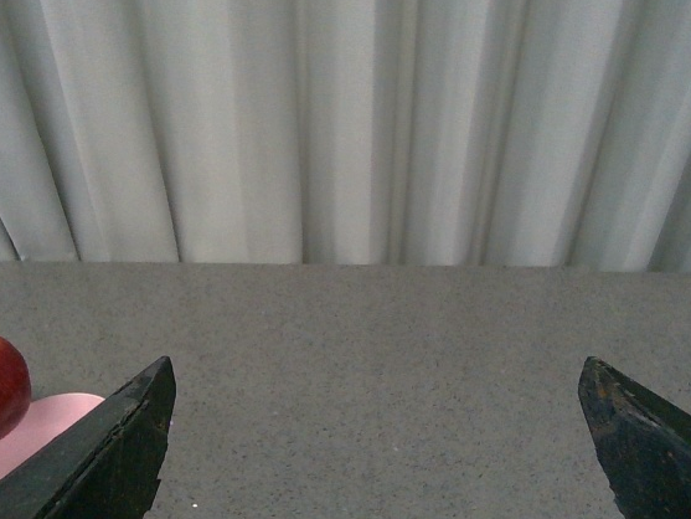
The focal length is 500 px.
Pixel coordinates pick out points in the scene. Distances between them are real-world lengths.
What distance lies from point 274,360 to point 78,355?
0.214 meters

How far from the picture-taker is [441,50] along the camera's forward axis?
57.6 centimetres

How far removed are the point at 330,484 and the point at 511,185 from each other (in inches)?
18.45

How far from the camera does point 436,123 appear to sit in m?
0.621

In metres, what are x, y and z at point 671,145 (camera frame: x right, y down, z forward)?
(0.395, -0.138, 0.609)

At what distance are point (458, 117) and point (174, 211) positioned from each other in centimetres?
39.1

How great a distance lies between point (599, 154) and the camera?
0.670 m

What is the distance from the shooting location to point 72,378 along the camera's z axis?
494 mm

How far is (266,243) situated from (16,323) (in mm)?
316

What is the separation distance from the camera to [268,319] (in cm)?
58.1

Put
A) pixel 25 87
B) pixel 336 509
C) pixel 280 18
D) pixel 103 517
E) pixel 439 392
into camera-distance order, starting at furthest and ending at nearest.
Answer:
pixel 25 87 → pixel 280 18 → pixel 439 392 → pixel 336 509 → pixel 103 517

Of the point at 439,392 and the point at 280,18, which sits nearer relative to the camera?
the point at 439,392

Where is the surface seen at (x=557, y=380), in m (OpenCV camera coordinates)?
(0.214, 0.122, 0.505)

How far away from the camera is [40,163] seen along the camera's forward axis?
0.607 metres

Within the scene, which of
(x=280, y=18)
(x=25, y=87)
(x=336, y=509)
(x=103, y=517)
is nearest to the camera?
(x=103, y=517)

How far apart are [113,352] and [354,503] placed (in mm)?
310

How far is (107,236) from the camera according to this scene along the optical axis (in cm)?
65.9

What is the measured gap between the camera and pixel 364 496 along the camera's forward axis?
393 millimetres

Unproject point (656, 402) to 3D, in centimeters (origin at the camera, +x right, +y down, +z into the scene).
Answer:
(5.4, 2.5, 8.7)

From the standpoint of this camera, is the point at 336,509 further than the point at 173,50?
No

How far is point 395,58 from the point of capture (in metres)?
0.579

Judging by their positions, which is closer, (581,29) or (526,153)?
(581,29)

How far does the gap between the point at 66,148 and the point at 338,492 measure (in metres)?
0.520
